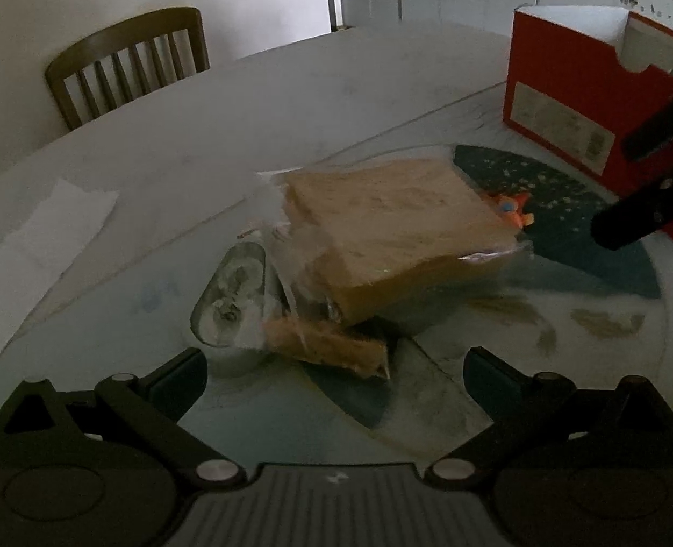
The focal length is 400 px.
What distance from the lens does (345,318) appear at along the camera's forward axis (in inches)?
6.40

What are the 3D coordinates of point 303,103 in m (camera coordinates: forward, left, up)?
(0.365, 0.032, 0.164)

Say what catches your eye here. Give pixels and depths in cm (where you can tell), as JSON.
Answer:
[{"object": "small orange toy", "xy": [515, 212]}, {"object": "white paper sheet", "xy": [34, 263], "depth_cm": 24.8}, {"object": "small tan packet", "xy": [330, 346], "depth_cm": 17.0}, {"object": "clear plastic blister pack", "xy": [233, 295]}, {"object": "round glass turntable", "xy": [609, 327]}, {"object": "open red cardboard box", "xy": [582, 85], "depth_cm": 23.1}]

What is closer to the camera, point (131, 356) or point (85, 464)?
point (85, 464)

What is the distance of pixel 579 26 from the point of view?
0.965 feet

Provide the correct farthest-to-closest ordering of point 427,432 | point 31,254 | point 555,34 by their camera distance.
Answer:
point 31,254, point 555,34, point 427,432

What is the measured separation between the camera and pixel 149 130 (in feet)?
1.19

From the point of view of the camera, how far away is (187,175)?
0.983 ft

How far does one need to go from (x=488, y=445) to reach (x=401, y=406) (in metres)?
0.10

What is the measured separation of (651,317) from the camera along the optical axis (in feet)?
0.59

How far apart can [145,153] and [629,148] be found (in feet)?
1.25

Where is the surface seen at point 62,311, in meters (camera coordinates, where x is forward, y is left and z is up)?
(0.217, 0.177, -0.026)

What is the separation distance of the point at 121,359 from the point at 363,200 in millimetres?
152

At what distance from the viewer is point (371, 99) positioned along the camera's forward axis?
0.36 meters

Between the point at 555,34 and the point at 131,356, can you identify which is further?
the point at 555,34

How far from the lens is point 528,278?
8.20 inches

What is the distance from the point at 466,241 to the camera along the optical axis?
0.17 metres

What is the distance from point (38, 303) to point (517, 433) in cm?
28.5
